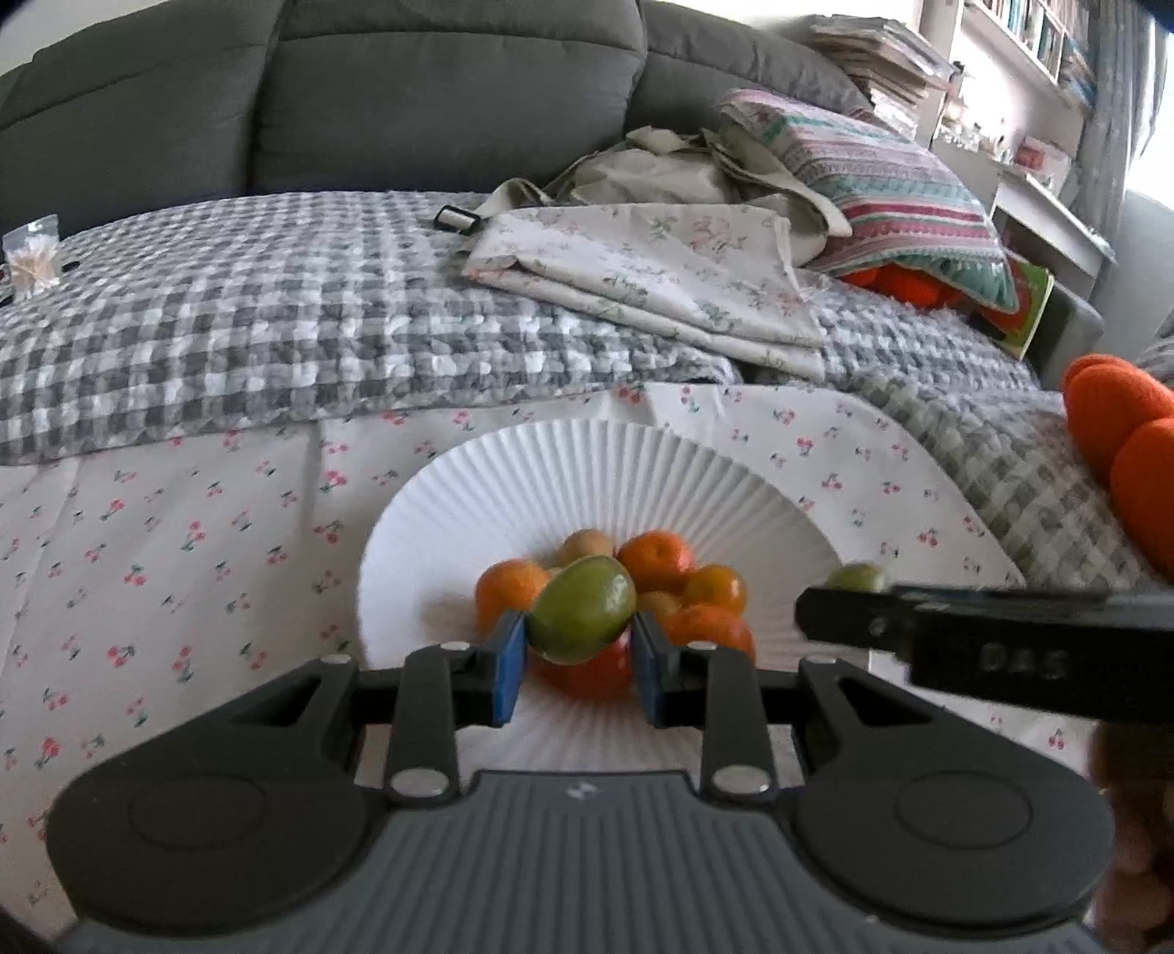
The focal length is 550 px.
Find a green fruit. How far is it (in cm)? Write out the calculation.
Location: (585, 607)
Edge pixels: (539, 653), (624, 569)
Size in the image = √((624 − 539)² + (653 − 569)²) = 120 px
Actual size ≈ 3.2 cm
Distance = focal length × actual size / size in the image = 550 × 3.2 / 120 = 14.7 cm
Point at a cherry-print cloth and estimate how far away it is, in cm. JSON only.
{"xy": [165, 577], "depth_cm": 21.6}
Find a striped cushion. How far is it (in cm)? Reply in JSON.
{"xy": [910, 213], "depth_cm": 49.0}
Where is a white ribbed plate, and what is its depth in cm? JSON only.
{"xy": [511, 492], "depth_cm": 26.3}
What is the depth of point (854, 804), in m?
0.053
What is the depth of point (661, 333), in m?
0.400
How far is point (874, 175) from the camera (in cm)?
50.6
